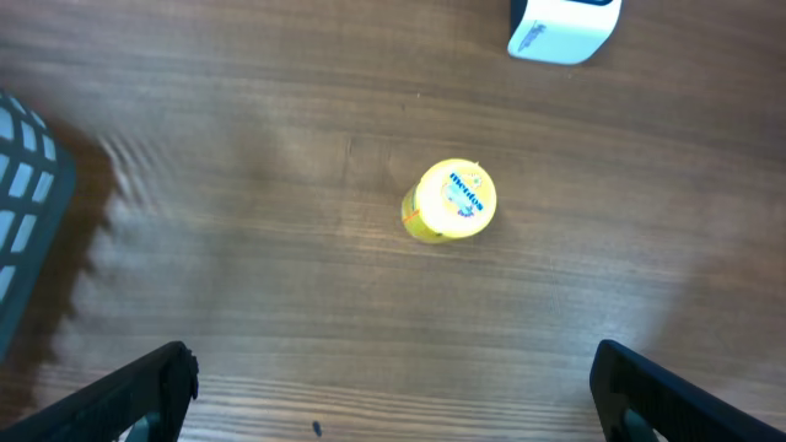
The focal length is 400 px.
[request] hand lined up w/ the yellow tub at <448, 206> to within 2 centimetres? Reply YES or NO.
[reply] NO.
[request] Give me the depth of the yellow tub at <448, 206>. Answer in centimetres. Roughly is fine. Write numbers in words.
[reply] Twenty-eight centimetres.
